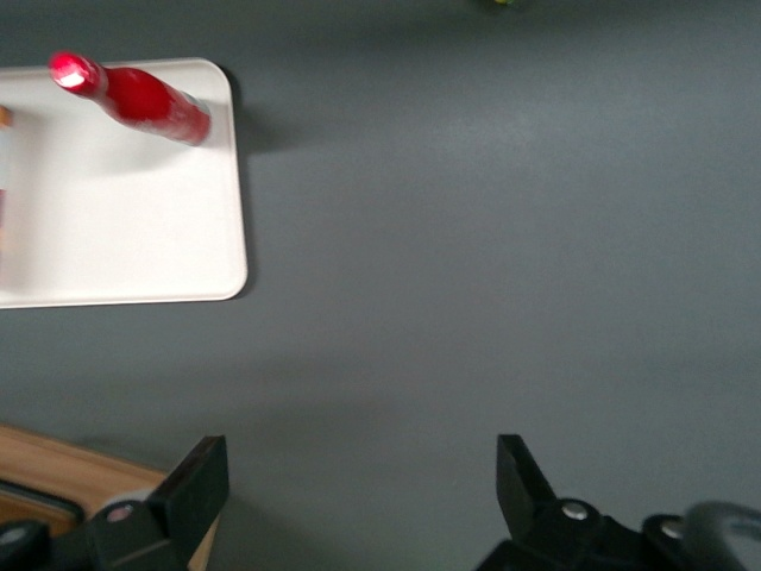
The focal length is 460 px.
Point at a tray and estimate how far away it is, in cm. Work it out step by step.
Position in the image: (123, 214)
Edges: (10, 186), (238, 178)
Size in pixels = sqrt((238 - 10)^2 + (186 - 178)^2) = 228 px
Real size: about 27.4 cm
Depth = focal length * real size / size in pixels = 460 * 27.4 / 228 = 55.3 cm
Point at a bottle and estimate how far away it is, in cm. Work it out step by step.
Position in the image: (136, 98)
Edges: (117, 120), (142, 70)
Size in pixels = sqrt((142 - 117)^2 + (120 - 70)^2) = 56 px
Real size: about 4.6 cm
Depth = focal length * real size / size in pixels = 460 * 4.6 / 56 = 37.8 cm
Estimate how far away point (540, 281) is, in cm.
53.4
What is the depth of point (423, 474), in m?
0.571
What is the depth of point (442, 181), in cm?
52.1
